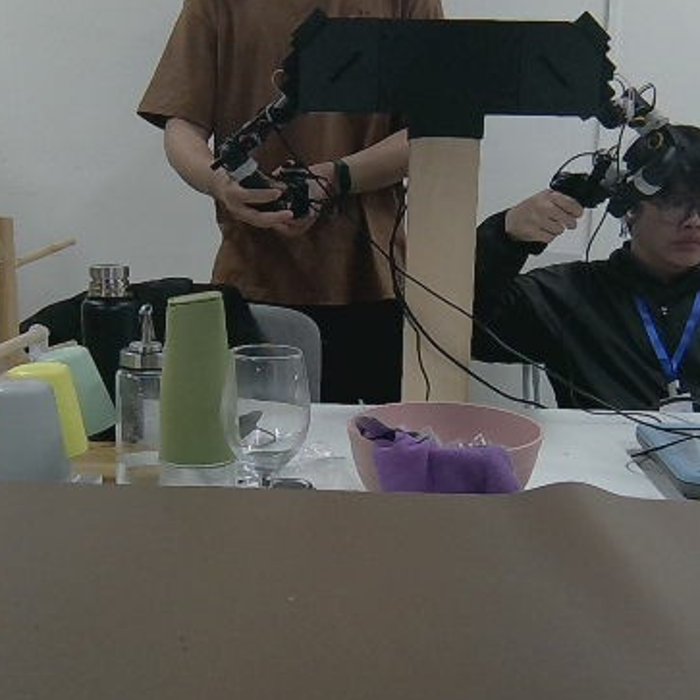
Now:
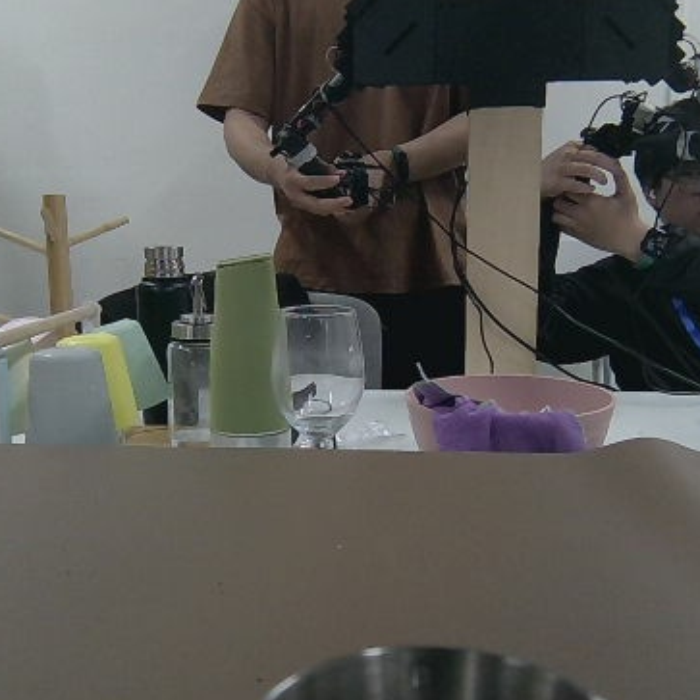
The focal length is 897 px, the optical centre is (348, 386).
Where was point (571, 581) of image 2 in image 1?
[502, 636]
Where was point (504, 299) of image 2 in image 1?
[440, 322]
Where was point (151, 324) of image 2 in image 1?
[97, 344]
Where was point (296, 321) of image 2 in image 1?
[244, 362]
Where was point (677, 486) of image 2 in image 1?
[598, 534]
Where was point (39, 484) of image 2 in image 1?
out of view
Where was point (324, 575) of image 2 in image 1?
[278, 631]
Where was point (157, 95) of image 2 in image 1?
[96, 90]
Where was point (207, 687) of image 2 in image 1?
out of view
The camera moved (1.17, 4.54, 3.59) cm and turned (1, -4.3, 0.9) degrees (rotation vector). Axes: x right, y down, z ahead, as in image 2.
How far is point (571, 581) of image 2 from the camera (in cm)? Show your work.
Match in image 1: (502, 636)
Lens distortion: small
Without the rotation = (502, 636) rotated by (-1, 4.3, -0.9) degrees = (577, 654)
Disparity in y = 654 - 581 = 73 px
Pixels from centre = 654 - 386 = 268 px
Depth = (focal length * move down - pixels from centre * move ahead) / disparity = (897 * 4.54 - 268 * 3.59) / 73 = (4072.38 - 962.12) / 73 = 3110.26 / 73 = 42.6 cm
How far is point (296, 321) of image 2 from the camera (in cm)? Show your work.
Match in image 1: (244, 362)
Lens distortion: small
Without the rotation = (244, 362) rotated by (-1, 4.3, -0.9) degrees = (312, 379)
Disparity in y = 379 - 321 = 58 px
Pixels from centre = 379 - 386 = -7 px
Depth = (focal length * move down - pixels from centre * move ahead) / disparity = (897 * 4.54 - (-7) * 3.59) / 58 = (4072.38 - (-25.13)) / 58 = 4097.51 / 58 = 70.6 cm
